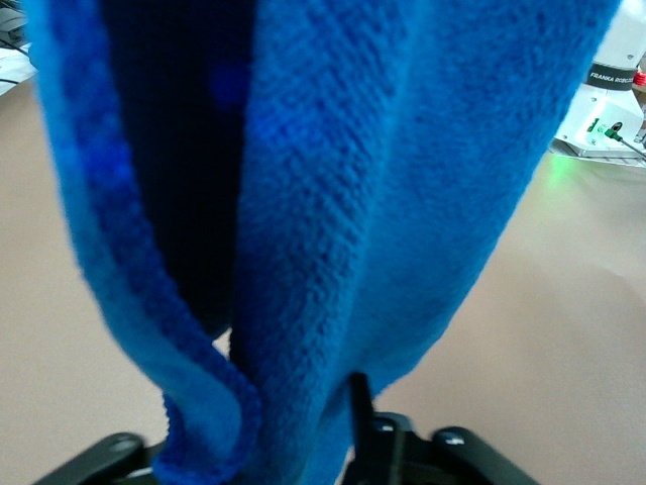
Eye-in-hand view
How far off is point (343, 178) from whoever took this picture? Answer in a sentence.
From the lens, point (343, 178) is about 3.3 inches away.
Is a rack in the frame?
No
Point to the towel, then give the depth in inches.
(353, 202), 3.4 inches
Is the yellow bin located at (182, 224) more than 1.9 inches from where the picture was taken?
I can't spot any yellow bin.
